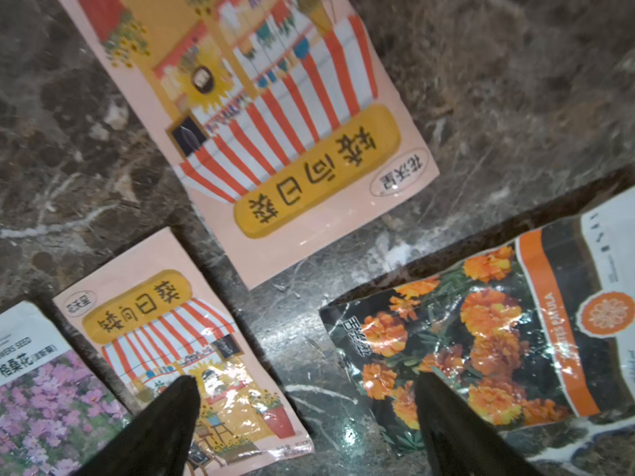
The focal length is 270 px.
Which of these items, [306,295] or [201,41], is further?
[306,295]

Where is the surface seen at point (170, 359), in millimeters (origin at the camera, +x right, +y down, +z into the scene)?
(-100, 76, 175)

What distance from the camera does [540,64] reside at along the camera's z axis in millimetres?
111

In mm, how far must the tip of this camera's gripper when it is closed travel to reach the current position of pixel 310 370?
82

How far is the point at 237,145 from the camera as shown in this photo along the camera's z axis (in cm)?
12.9

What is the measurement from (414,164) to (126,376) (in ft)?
0.741

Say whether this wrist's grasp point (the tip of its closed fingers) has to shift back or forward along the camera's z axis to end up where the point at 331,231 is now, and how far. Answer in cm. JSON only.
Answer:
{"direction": "forward", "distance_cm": 4.0}

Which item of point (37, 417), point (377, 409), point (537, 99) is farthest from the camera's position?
point (37, 417)

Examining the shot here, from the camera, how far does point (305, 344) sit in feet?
0.543

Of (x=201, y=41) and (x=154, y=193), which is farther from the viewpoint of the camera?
(x=154, y=193)

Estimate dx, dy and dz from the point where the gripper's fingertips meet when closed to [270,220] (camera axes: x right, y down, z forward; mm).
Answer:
(-21, -59, 43)

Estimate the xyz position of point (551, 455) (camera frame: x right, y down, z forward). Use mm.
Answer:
(147, 128, 176)

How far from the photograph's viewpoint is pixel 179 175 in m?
0.135

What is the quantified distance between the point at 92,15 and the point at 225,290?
141 mm

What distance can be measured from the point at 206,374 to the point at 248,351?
37 mm

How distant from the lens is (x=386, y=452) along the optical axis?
18.9 cm

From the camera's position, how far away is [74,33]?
0.400 ft

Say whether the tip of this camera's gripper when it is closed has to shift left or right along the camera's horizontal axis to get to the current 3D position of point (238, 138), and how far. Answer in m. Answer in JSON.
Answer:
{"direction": "left", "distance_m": 0.035}

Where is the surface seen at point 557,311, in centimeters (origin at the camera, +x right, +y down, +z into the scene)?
(12.1, 3.4, 14.0)

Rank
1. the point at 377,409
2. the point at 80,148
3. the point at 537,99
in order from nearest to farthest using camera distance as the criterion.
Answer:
the point at 537,99 → the point at 80,148 → the point at 377,409

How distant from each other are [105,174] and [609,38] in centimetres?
23.6

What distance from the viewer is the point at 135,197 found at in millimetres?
145

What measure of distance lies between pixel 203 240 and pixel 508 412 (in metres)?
0.203

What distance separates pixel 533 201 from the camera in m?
0.128

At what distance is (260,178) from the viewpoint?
5.22 inches

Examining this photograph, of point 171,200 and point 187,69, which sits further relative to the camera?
point 171,200

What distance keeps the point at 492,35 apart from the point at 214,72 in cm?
11.8
